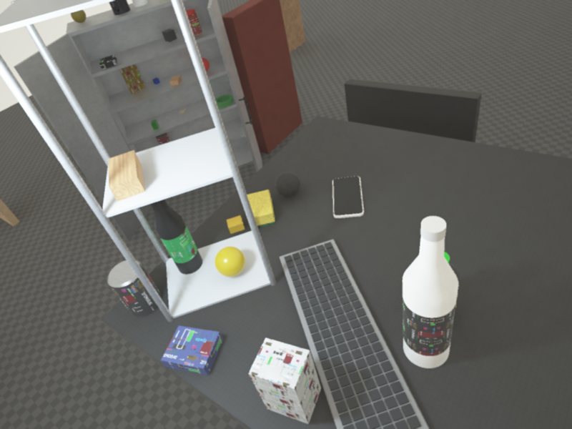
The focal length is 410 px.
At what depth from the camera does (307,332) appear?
30.04 inches

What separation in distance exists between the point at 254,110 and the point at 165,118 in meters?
0.52

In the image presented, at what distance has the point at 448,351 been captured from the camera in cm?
68.0

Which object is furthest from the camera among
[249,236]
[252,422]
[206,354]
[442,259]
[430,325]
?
[249,236]

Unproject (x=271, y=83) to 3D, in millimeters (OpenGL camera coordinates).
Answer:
(-89, 800, -2485)

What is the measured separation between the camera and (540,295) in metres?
0.74

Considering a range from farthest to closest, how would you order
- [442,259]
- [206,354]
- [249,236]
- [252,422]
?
[249,236] > [206,354] > [252,422] > [442,259]

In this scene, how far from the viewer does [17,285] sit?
217.9 cm

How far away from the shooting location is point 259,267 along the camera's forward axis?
91.9 cm

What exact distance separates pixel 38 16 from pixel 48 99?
1.49m

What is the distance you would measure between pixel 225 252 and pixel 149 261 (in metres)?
1.38

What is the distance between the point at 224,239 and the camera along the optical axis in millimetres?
1020

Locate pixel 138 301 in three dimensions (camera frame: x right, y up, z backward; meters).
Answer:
(-0.309, -0.182, -0.852)

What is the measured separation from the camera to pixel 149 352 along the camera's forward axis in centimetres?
81.4

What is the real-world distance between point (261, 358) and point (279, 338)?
0.17m

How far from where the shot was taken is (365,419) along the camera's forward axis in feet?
2.07

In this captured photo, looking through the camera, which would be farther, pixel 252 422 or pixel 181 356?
pixel 181 356

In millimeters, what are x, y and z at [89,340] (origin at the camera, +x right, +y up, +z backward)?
(-873, -561, -1812)

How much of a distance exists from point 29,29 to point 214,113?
322mm

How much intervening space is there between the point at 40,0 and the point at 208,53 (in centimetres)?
189.3

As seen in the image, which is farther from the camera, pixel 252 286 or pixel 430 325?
pixel 252 286

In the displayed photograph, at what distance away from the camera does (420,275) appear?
0.56 metres
